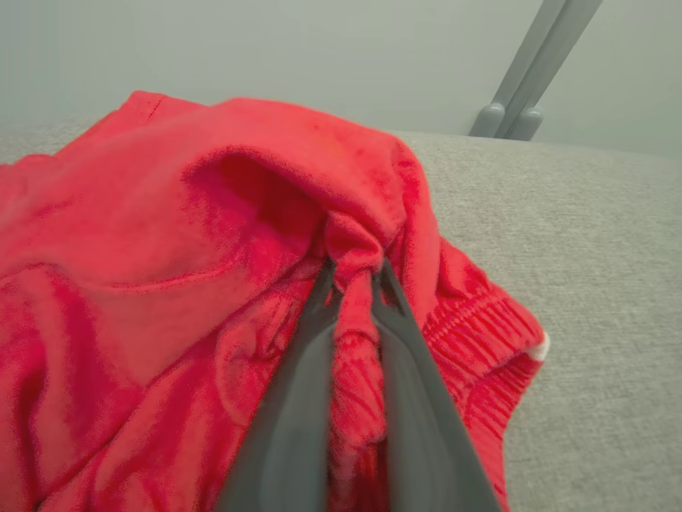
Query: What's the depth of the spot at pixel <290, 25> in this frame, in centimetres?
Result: 40.5 centimetres.
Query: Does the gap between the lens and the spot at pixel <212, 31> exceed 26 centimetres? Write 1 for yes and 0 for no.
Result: 1
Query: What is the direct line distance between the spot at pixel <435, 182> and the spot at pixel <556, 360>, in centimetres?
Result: 10.9 centimetres.
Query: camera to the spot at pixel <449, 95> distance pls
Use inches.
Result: 18.9 inches.
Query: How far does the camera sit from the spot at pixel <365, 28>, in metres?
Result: 0.407 metres.
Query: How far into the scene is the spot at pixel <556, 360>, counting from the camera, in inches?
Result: 5.4 inches.
